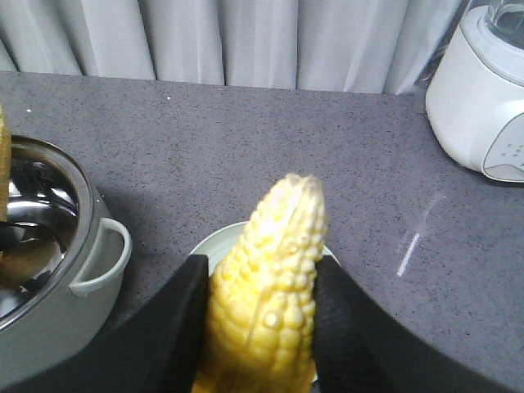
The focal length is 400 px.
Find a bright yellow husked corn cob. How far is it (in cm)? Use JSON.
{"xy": [259, 335], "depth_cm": 10.0}
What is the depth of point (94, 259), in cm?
37.4
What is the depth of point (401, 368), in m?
0.065
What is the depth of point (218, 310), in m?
0.106
